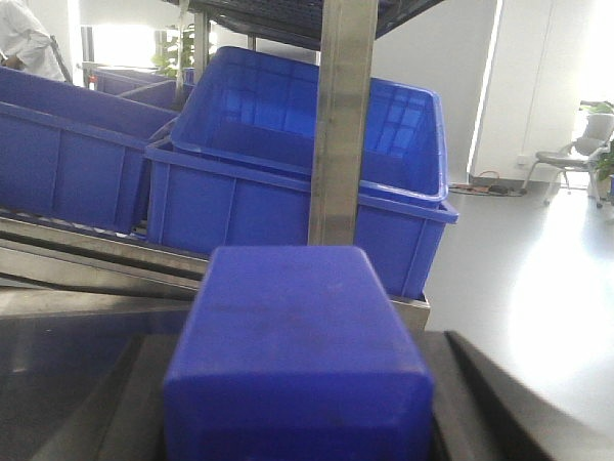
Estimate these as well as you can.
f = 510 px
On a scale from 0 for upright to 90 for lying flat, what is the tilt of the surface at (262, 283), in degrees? 81 deg
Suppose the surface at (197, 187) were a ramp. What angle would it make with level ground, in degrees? 88 deg
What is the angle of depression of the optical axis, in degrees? 17 deg
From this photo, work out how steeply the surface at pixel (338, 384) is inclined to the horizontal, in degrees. 86 deg
